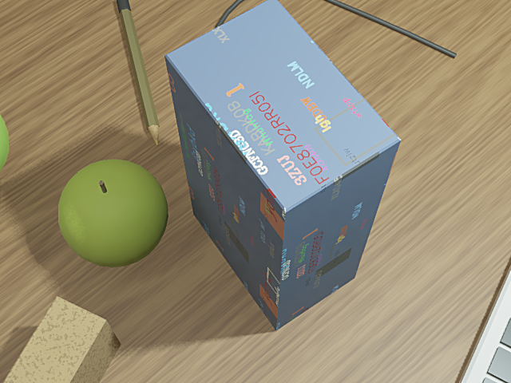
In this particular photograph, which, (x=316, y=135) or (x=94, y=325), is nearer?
(x=316, y=135)

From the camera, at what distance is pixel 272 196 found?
292 mm

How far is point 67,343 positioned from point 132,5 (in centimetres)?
26.0

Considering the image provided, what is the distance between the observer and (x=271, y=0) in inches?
13.09

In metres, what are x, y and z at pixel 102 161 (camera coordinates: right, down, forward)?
(-0.086, -0.017, 0.428)

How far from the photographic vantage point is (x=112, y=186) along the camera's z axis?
1.349ft

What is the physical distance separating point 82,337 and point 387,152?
0.600 feet

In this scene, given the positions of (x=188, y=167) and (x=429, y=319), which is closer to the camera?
(x=188, y=167)

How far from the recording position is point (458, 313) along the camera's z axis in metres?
0.44

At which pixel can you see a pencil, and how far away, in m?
(139, 69), 0.504 m

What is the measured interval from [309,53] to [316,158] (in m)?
0.05

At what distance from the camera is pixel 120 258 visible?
0.42 meters

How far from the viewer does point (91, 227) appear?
0.41 meters

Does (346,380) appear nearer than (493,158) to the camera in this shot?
Yes

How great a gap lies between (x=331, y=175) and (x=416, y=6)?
0.28 m

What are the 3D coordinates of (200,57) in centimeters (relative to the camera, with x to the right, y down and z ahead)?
(-2.3, -5.6, 31.9)

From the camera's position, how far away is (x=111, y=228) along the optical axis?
40.6cm

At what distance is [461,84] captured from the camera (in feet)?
1.67
